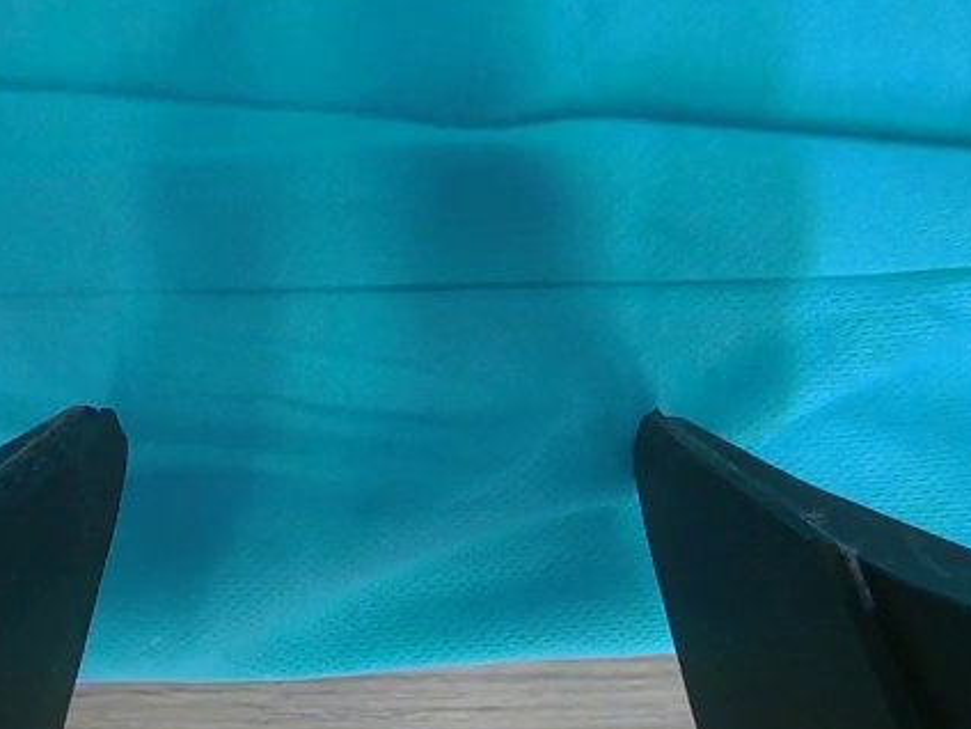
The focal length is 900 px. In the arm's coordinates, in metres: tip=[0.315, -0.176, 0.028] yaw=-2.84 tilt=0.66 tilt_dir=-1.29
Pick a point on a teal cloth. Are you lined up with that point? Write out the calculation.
Teal cloth: pixel (383, 134)
Spot straight below the gripper: (378, 426)
Offset right in the image ≈ 0.001 m
Offset up in the image ≈ 0.049 m
Image right, in the arm's axes = (cos(yaw), sin(yaw)) = (cos(-2.84), sin(-2.84)) = (-0.955, -0.297)
Image up, in the arm's axes = (-sin(yaw), cos(yaw)) = (0.297, -0.955)
Move = offset right × image right + offset up × image up = 0.001 × (-0.955, -0.297) + 0.049 × (0.297, -0.955) = (0.014, -0.047) m
Goal = tip + move = (0.315, -0.176) + (0.014, -0.047) = (0.329, -0.223) m
Distance to move = √(0.014² + (-0.047)²) = 0.049 m
Lined up (within 0.02 m)? 0.049 ≥ 0.02, so no
